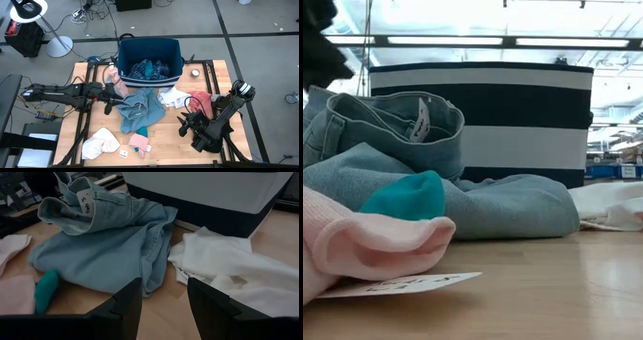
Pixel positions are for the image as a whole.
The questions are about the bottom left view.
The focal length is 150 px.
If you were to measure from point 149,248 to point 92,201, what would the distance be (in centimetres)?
12.8

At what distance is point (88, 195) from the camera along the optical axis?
10.63 inches

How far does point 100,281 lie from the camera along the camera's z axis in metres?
0.267

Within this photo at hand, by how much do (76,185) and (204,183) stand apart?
235 millimetres

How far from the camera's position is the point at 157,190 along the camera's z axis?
1.184 ft

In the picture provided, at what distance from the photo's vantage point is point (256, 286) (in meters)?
0.226

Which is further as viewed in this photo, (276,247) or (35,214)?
(35,214)

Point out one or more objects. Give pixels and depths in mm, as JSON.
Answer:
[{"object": "white garment", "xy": [224, 265], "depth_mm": 256}]

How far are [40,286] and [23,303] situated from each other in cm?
4.8

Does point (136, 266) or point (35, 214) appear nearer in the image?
point (136, 266)

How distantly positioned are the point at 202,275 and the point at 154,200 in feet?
0.756

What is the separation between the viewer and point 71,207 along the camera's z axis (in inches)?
12.06

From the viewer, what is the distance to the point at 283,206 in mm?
405

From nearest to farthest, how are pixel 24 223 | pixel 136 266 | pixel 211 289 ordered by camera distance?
pixel 211 289 < pixel 136 266 < pixel 24 223

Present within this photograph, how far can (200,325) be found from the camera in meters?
0.085

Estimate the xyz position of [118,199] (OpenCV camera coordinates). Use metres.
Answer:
(-0.062, -0.112, 0.295)

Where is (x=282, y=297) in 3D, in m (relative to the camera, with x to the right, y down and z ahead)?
(0.184, 0.057, 0.210)

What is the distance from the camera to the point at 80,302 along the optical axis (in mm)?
283
